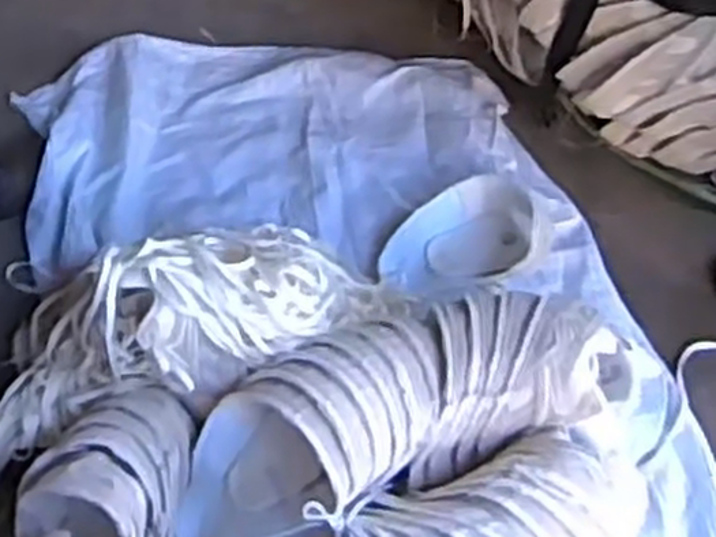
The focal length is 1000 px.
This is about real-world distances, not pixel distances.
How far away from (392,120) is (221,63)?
0.32 metres

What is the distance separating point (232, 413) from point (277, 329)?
10.2 centimetres

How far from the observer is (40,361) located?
118.0cm

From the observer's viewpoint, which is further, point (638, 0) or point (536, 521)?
point (638, 0)

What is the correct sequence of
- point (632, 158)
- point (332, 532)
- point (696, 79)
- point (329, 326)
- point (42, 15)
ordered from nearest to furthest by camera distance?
point (332, 532) → point (329, 326) → point (696, 79) → point (632, 158) → point (42, 15)

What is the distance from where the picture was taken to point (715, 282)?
1374mm

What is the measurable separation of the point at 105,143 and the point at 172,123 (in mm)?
119

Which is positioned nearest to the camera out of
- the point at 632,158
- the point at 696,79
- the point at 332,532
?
the point at 332,532

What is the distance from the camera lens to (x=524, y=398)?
3.410ft

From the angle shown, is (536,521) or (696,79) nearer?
(536,521)

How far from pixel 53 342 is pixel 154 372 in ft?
0.55

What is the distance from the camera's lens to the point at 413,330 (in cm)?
110.2

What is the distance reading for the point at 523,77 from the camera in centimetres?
153.7

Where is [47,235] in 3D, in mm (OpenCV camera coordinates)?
(-446, -48, 1393)

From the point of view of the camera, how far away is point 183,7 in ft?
5.92

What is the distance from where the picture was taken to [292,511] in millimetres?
1049

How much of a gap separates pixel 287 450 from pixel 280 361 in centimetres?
9.3

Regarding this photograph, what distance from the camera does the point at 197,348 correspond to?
108.0cm

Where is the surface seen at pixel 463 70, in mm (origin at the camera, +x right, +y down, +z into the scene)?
(162, -314, 1574)

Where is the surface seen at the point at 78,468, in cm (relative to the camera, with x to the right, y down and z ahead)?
(-28.2, 19.9, 99.9)

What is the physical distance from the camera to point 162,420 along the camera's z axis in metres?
1.08

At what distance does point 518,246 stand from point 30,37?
96.3cm

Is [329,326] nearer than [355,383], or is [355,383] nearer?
[355,383]
